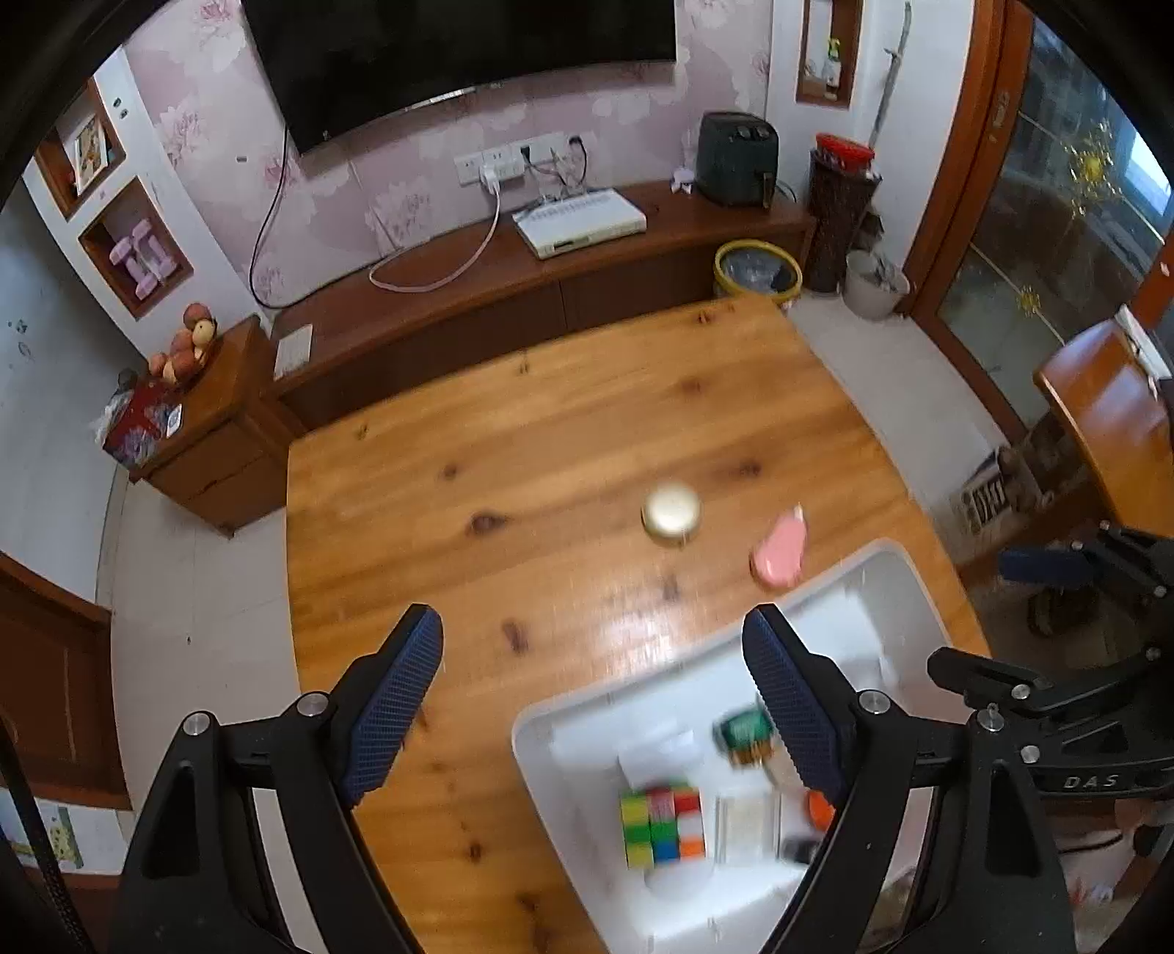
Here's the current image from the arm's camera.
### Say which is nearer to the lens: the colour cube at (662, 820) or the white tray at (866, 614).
The colour cube.

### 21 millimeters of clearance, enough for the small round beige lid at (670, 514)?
No.

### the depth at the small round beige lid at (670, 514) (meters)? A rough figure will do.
0.38 meters.

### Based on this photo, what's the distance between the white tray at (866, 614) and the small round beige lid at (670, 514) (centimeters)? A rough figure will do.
20 centimeters.

